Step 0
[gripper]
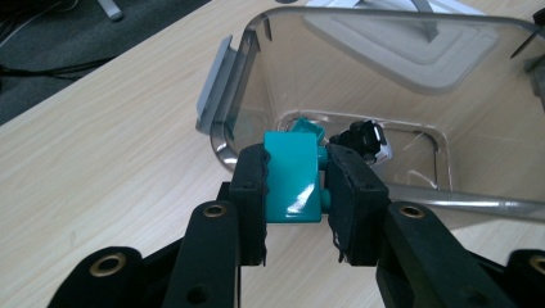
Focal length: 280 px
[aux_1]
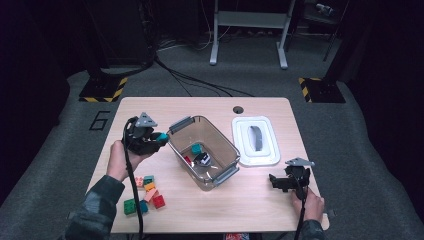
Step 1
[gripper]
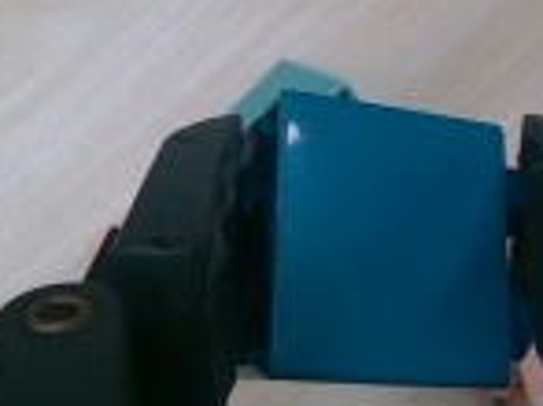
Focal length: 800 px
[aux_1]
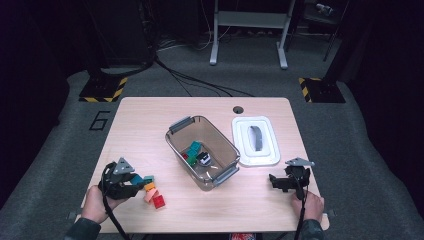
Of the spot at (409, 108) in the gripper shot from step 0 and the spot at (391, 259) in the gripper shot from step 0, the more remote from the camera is the spot at (409, 108) in the gripper shot from step 0.
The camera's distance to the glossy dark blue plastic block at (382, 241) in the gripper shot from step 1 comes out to 9.5 cm.
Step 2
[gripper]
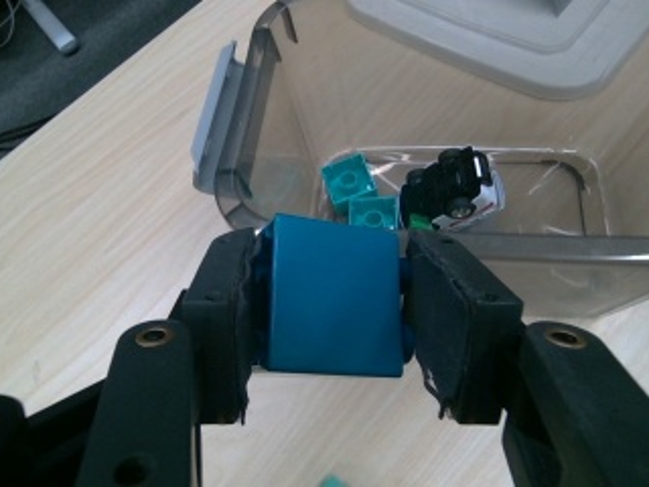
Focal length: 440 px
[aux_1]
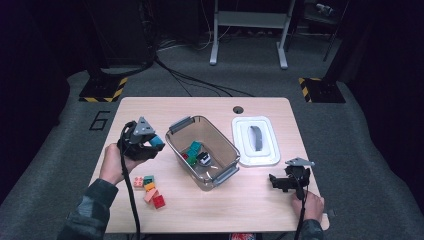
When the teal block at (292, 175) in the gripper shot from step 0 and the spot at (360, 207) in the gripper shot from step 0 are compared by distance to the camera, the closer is the spot at (360, 207) in the gripper shot from step 0.
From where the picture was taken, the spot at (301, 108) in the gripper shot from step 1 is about 9.7 cm away.
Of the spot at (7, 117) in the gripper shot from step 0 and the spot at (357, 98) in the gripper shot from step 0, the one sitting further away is the spot at (7, 117) in the gripper shot from step 0.
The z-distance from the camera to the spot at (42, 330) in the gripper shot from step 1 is 7.1 cm.
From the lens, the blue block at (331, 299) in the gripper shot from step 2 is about 9.7 cm away.
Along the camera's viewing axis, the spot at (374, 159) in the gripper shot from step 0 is 26.1 cm out.
